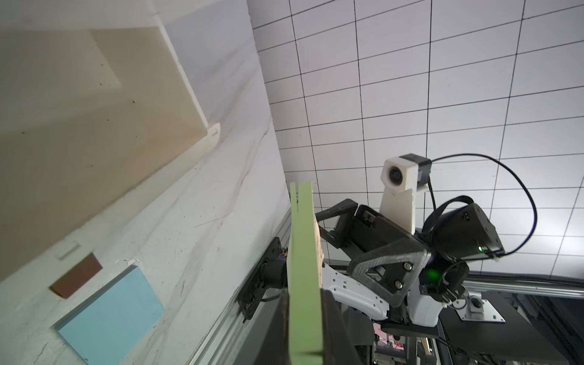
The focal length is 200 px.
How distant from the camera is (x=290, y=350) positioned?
0.205 feet

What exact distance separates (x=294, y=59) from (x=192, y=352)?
656mm

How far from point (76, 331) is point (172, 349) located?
13.5 centimetres

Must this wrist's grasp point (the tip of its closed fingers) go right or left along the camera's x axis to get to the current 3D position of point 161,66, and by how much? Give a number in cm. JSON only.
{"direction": "left", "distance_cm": 10.9}

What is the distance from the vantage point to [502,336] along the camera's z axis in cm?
57.6

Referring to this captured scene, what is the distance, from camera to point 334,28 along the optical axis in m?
0.527

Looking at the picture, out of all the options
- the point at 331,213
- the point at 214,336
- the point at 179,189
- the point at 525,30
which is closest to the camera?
the point at 331,213

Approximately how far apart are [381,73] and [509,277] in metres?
0.716

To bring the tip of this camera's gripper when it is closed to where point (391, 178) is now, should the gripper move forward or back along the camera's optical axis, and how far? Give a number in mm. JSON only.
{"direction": "forward", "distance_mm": 128}

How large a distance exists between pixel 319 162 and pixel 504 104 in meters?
0.480

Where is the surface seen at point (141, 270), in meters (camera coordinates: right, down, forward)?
(-0.204, 0.104, 0.259)

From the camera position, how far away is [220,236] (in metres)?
0.398

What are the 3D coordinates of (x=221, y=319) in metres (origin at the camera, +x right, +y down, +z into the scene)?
(-0.154, 0.245, 0.393)

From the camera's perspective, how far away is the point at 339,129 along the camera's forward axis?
2.033 ft

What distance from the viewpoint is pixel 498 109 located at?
497 mm

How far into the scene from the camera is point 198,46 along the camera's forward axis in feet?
1.181

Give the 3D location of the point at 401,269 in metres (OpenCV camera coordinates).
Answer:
(0.100, 0.082, 0.208)

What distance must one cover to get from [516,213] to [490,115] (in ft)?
0.924

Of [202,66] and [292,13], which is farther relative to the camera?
[292,13]

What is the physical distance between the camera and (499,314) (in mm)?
642

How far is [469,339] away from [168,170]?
0.838 metres

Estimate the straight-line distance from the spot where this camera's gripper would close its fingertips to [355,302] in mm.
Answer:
433

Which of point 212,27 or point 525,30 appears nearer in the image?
point 212,27

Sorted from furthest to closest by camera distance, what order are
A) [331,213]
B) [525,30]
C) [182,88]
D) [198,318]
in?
1. [525,30]
2. [198,318]
3. [331,213]
4. [182,88]

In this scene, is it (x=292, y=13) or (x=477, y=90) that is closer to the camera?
(x=477, y=90)

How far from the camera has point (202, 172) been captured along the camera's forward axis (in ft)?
1.181

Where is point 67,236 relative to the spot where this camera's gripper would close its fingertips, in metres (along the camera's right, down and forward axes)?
(-0.113, -0.026, 0.003)
